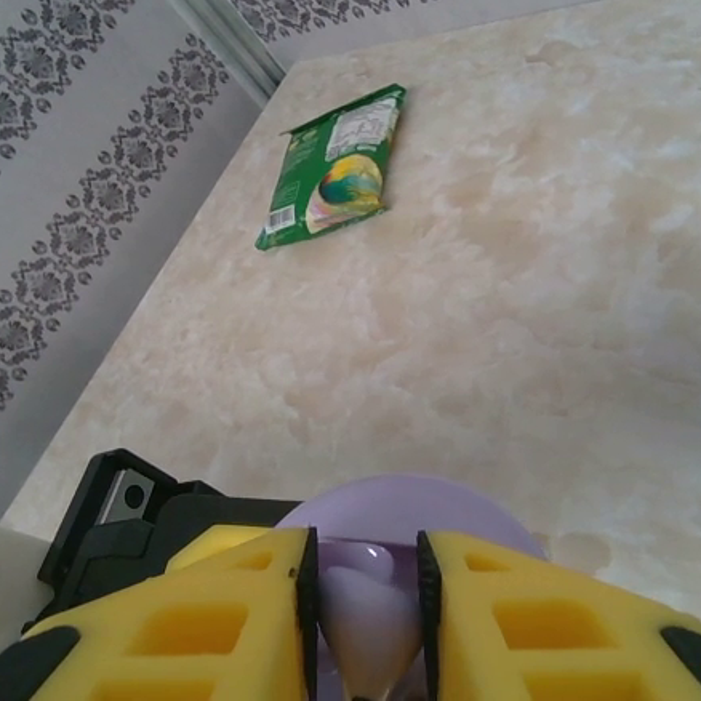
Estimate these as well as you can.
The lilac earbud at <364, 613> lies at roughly nine centimetres from the camera.
